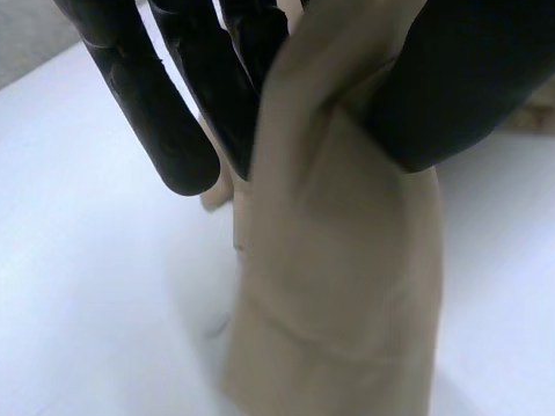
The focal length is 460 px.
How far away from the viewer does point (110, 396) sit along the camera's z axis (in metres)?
0.26

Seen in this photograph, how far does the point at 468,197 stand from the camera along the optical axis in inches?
9.59

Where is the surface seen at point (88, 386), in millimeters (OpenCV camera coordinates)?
(-106, 100, 268)

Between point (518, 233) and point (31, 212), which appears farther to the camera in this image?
point (31, 212)

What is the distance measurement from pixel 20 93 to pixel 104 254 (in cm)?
40.8

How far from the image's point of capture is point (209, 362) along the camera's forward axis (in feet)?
0.81

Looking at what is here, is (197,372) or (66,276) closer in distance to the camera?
(197,372)

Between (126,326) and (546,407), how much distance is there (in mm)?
225

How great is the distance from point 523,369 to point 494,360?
12 mm

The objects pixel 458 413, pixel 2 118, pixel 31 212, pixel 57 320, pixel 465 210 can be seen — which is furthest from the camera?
pixel 2 118

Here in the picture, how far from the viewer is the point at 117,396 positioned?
0.26 meters

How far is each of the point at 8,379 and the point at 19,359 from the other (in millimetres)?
12

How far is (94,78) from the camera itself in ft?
1.85

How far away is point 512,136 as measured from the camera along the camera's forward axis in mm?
255

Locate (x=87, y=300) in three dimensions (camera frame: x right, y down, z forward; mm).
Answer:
(-125, 61, 312)

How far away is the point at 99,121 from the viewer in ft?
1.56

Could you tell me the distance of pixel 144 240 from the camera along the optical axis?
327 millimetres
